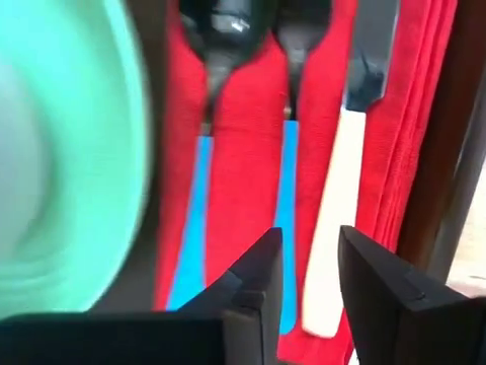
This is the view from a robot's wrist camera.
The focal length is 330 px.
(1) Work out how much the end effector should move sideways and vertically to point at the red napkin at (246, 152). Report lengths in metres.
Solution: 0.024 metres left / 0.015 metres up
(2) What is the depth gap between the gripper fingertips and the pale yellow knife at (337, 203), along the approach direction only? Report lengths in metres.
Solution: 0.037 metres
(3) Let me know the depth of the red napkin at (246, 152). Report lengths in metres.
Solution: 0.152 metres
